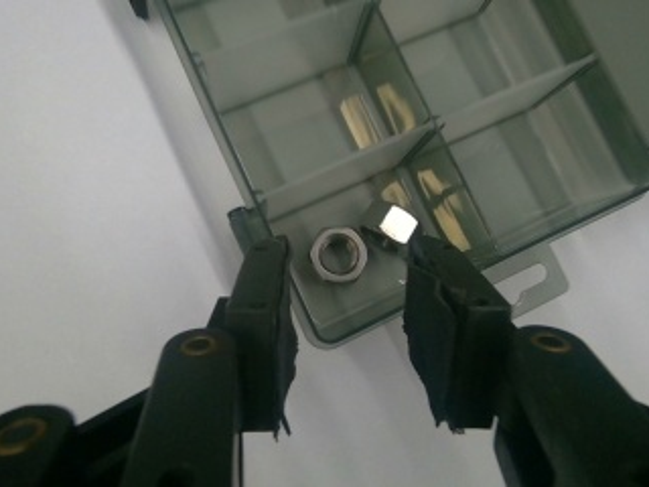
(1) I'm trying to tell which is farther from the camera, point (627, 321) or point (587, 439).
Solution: point (627, 321)
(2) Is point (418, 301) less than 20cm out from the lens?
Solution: yes
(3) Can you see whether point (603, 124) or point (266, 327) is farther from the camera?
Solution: point (603, 124)
